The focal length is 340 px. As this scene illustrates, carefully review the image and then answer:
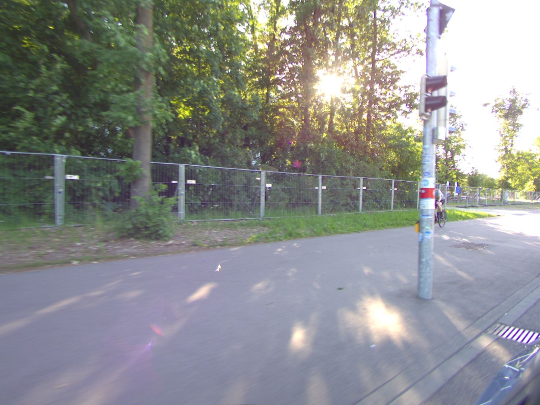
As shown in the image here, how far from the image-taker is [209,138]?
1552cm

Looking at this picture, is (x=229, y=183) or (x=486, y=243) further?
(x=229, y=183)

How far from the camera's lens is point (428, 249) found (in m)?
8.53

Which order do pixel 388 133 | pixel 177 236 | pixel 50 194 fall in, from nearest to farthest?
pixel 177 236 < pixel 50 194 < pixel 388 133

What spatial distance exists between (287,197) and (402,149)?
11.3 m

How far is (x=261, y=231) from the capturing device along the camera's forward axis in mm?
9445

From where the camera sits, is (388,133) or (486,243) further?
(388,133)

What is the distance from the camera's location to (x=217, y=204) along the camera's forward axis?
45.7 feet

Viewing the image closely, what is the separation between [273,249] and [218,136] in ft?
32.0

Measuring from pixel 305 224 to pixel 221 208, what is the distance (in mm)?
3673

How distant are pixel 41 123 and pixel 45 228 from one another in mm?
3451

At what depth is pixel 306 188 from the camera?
640 inches

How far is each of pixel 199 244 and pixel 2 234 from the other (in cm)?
430

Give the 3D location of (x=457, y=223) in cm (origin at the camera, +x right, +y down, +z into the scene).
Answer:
(802, 87, 1507)

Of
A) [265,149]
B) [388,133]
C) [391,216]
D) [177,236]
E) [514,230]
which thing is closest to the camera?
[177,236]

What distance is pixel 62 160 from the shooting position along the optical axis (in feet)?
30.2

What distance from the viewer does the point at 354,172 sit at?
63.0ft

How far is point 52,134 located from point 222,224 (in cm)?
566

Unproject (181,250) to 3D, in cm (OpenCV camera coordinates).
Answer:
(-187, 98, 696)

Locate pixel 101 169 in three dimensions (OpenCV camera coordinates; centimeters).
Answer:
(-559, -106, 1073)

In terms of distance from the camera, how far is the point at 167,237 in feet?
25.3

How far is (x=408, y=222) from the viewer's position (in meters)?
14.4

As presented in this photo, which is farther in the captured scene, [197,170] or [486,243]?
[197,170]
